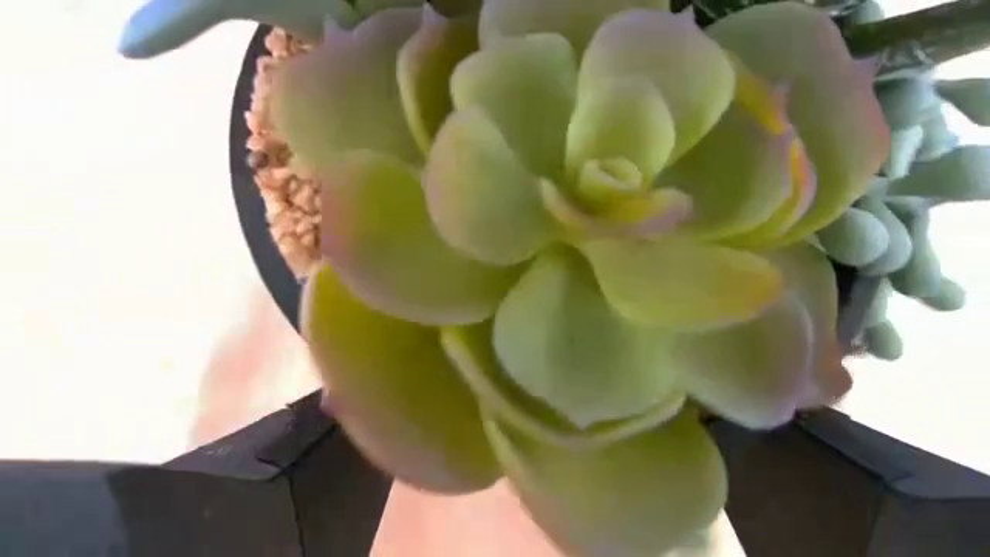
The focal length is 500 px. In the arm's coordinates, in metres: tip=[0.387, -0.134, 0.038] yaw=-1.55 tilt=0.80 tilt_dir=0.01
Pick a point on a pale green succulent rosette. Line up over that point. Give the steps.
Pale green succulent rosette: at (661, 307)
Where the gripper would land: (545, 370)
Offset right in the image ≈ 0.010 m
Offset up in the image ≈ -0.006 m (measured in the arm's xy plane; from this camera angle, the point appears above the landing spot)
Image right, in the arm's axes = (cos(yaw), sin(yaw)) = (cos(-1.55), sin(-1.55)) = (0.021, -1.000)
Image up, in the arm's axes = (-sin(yaw), cos(yaw)) = (1.000, 0.021)
Move = offset right × image right + offset up × image up = 0.010 × (0.021, -1.000) + (-0.006) × (1.000, 0.021) = (-0.006, -0.010) m
Target = tip + move = (0.387, -0.134) + (-0.006, -0.010) = (0.381, -0.144) m
Length of the move = √((-0.006)² + (-0.010)²) = 0.012 m
Lined up already (within 0.02 m)? 0.012 < 0.02, so yes
